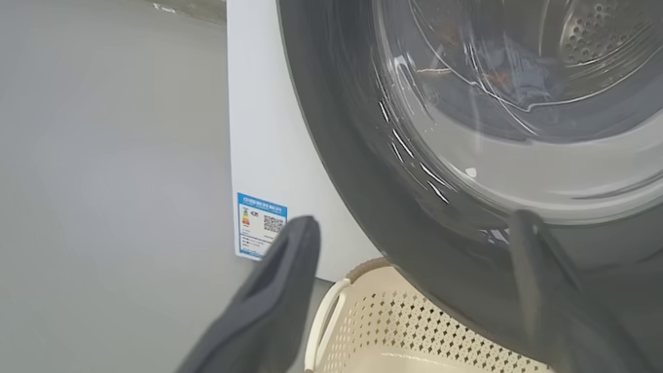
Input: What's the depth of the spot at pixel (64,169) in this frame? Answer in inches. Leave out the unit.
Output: 32.6
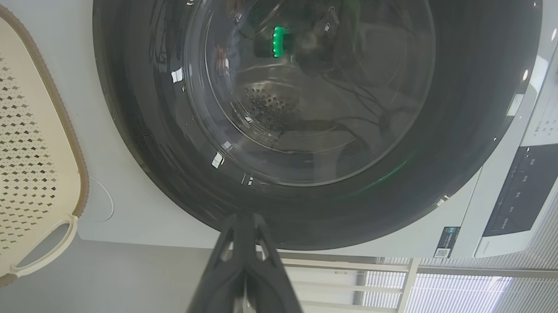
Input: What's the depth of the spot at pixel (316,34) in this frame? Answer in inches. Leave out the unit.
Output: 13.7
